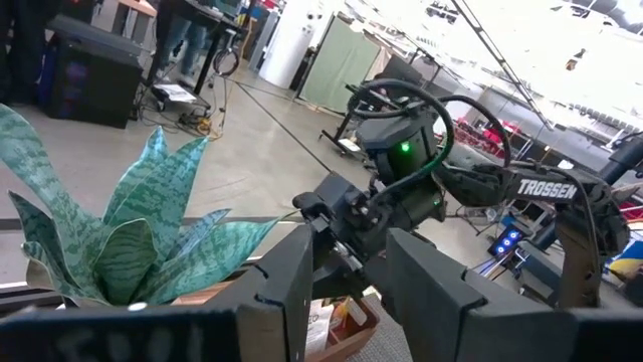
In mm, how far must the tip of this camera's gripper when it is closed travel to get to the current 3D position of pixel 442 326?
45

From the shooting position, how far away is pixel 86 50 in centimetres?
207.8

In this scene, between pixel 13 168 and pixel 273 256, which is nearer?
pixel 273 256

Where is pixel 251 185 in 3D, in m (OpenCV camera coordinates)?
(-0.549, 0.010, 2.462)

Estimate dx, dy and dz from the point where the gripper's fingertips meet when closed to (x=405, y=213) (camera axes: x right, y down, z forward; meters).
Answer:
(0.071, 0.011, 0.217)

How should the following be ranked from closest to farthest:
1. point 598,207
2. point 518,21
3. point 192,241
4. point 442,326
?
1. point 442,326
2. point 192,241
3. point 598,207
4. point 518,21

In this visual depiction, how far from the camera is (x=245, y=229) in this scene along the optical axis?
0.695 ft

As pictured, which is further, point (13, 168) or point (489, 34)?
point (489, 34)

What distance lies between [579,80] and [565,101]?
243mm

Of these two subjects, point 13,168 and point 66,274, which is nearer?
point 13,168

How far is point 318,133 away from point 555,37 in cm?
290.8

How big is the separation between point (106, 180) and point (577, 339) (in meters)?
2.234

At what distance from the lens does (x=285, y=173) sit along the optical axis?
2.898m

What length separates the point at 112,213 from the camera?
0.245m

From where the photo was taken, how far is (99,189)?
5.829 ft

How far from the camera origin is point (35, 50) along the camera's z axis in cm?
190.9

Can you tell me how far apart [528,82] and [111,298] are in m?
4.657

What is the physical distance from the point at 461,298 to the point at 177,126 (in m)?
3.081

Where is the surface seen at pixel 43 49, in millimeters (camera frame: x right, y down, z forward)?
(-1731, -828, 1987)

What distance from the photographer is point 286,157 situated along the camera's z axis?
10.445 ft

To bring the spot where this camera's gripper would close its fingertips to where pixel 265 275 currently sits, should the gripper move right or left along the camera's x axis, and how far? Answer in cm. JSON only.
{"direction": "left", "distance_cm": 2.3}

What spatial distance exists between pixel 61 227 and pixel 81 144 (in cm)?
234.1

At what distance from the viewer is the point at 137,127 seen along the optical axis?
2536 mm

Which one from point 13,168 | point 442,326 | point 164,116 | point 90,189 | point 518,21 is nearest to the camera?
point 442,326

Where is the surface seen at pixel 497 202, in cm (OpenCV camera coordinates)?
(17.7, 1.9, 33.1)

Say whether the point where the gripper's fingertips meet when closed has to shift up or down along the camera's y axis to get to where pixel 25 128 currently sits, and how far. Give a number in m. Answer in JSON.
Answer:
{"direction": "up", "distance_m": 0.050}

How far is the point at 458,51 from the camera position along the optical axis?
12.752ft
